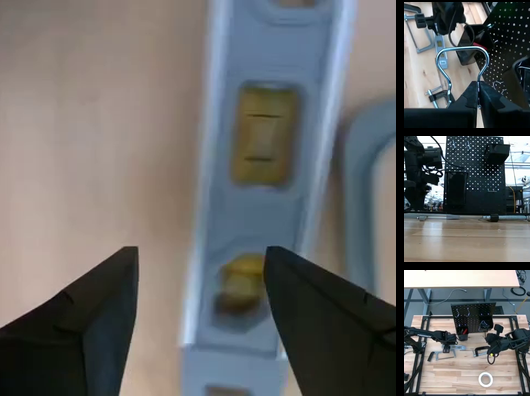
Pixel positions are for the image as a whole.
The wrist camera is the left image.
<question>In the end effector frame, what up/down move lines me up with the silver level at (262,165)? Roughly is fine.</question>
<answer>up: 3 centimetres</answer>
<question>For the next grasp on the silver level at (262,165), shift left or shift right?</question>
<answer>right</answer>
